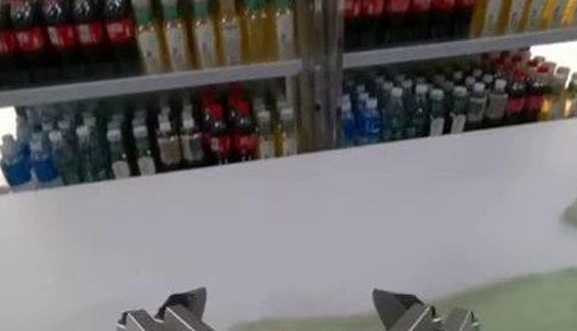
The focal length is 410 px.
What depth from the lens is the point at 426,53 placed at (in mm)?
1231

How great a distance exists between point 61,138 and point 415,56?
102.1 centimetres

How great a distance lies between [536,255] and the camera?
1.112ft

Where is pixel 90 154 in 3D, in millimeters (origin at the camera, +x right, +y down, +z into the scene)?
(-562, -31, 1142)

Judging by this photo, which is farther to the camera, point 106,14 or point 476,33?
point 476,33

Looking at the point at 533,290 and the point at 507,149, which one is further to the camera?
the point at 507,149

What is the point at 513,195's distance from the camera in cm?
41.5

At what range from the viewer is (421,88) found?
130.3 cm

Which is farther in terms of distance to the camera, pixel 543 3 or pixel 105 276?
pixel 543 3

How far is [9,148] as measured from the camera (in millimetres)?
1104

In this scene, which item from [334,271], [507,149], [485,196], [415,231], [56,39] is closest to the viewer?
[334,271]

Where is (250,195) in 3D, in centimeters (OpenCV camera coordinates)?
(-4.0, 3.2, 42.6)

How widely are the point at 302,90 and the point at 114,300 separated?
3.194 ft

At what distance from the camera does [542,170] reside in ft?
1.50

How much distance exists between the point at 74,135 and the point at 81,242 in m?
0.88

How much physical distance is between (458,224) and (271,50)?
0.88m

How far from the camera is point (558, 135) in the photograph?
1.726ft

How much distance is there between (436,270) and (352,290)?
7.1 cm

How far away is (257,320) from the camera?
11.21 inches

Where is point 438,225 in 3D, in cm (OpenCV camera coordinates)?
(13.5, 5.5, 37.6)

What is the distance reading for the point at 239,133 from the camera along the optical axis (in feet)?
3.98

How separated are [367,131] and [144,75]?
678 mm

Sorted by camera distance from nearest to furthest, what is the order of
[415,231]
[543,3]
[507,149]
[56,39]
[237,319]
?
1. [237,319]
2. [415,231]
3. [507,149]
4. [56,39]
5. [543,3]
